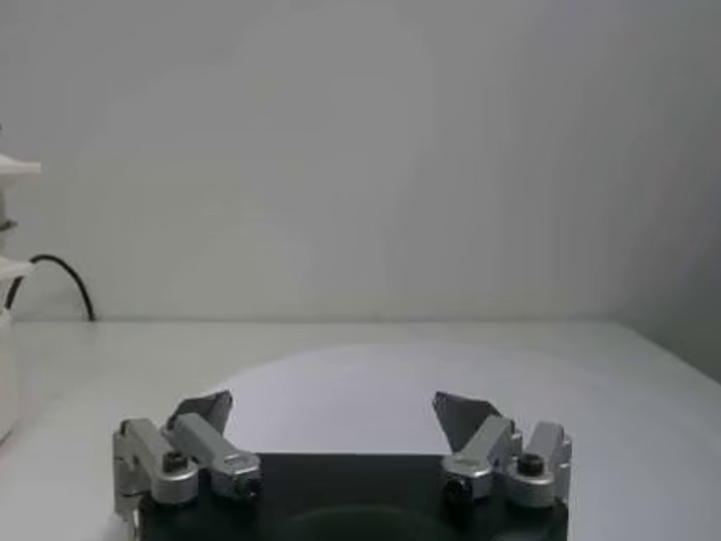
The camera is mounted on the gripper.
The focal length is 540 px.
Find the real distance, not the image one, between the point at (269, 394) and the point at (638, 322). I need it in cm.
around 46.4 centimeters
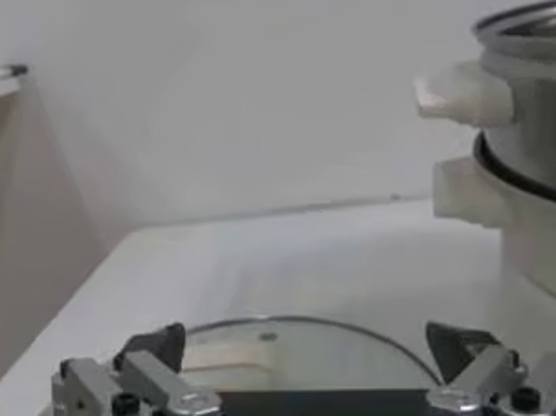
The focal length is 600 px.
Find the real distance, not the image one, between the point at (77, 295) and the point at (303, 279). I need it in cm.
around 22.9 centimeters
